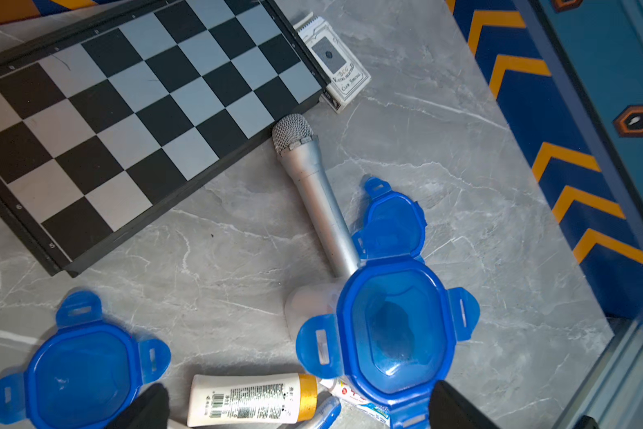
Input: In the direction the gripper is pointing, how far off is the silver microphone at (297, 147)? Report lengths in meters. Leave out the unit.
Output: 0.229
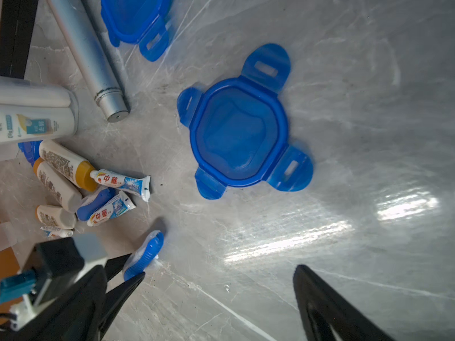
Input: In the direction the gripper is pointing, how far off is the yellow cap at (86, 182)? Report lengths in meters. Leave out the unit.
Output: 0.170
